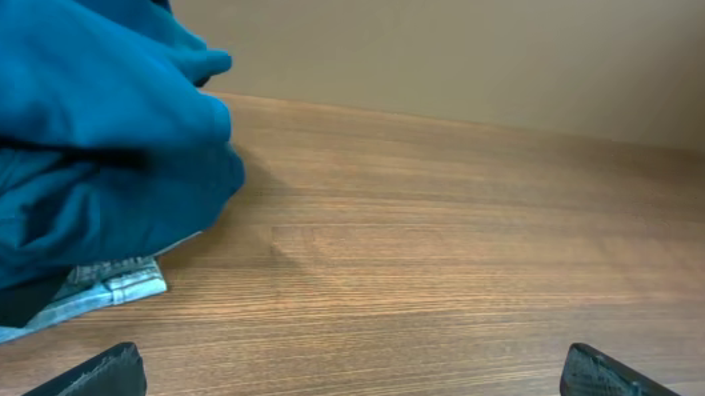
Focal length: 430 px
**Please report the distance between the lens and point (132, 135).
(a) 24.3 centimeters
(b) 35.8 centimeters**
(a) 24.3 centimeters

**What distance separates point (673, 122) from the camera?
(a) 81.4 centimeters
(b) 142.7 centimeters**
(a) 81.4 centimeters

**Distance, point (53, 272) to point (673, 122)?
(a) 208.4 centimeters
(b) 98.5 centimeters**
(b) 98.5 centimeters

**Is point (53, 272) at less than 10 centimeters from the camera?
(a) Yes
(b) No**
(b) No

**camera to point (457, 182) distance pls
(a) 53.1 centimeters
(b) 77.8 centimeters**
(a) 53.1 centimeters

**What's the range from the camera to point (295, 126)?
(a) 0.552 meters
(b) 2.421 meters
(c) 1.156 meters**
(a) 0.552 meters

